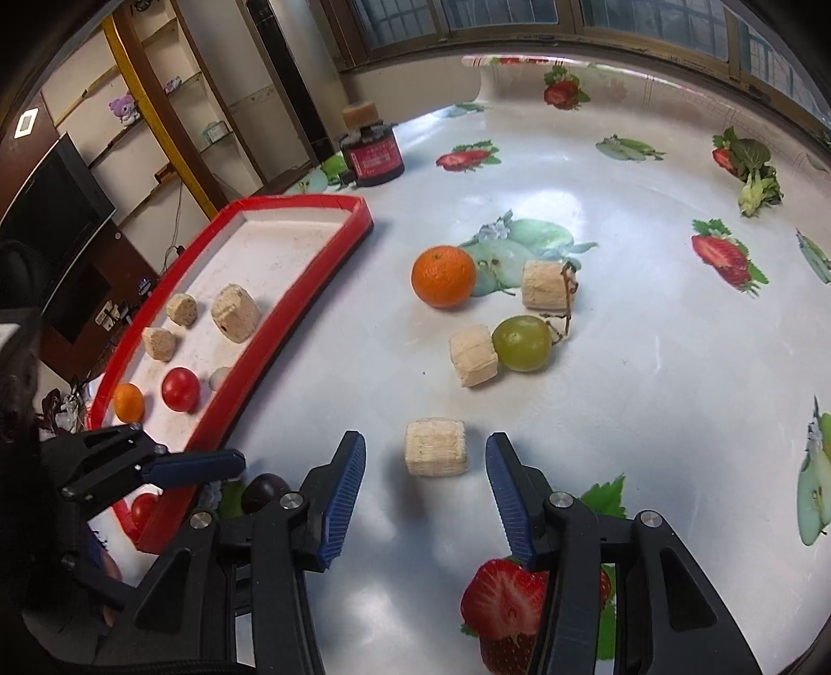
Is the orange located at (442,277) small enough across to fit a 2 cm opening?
No
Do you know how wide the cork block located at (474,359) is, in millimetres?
19 mm
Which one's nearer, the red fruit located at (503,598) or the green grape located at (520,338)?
The red fruit
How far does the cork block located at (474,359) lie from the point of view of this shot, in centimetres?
13.7 cm
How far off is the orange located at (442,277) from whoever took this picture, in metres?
0.164 m
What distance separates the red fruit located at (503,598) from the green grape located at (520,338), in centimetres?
11.0 cm
